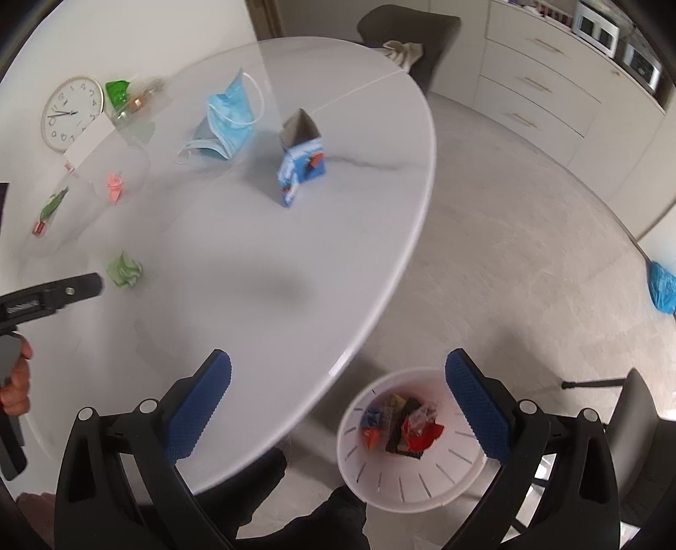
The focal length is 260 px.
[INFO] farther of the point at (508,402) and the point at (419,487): the point at (419,487)
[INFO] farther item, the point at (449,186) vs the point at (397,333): the point at (449,186)
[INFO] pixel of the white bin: (359,456)
